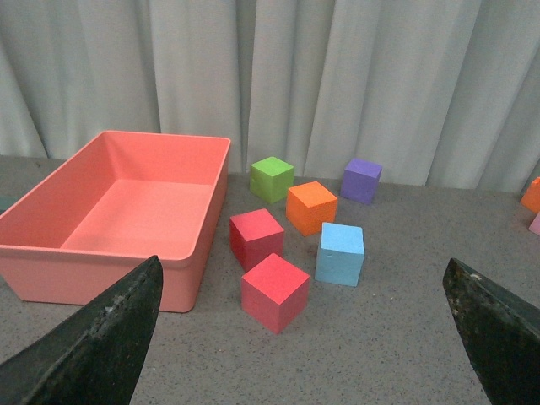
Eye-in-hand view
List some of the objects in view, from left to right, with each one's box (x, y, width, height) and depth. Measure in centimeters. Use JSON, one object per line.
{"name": "pink plastic bin", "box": [0, 131, 230, 181], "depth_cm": 62.0}
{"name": "gray curtain", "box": [0, 0, 540, 192], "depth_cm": 61.5}
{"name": "red cube", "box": [230, 208, 54, 64], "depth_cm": 46.1}
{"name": "pink cube", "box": [241, 254, 69, 80], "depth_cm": 38.2}
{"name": "green cube", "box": [250, 157, 44, 46], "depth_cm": 61.1}
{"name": "orange cube", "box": [286, 181, 52, 55], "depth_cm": 52.8}
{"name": "light blue cube", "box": [315, 223, 49, 64], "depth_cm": 44.0}
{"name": "purple cube", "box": [340, 159, 42, 45], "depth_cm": 63.7}
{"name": "orange cube", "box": [521, 177, 19, 37], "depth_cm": 67.2}
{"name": "pink cube", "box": [529, 213, 11, 22], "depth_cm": 60.7}

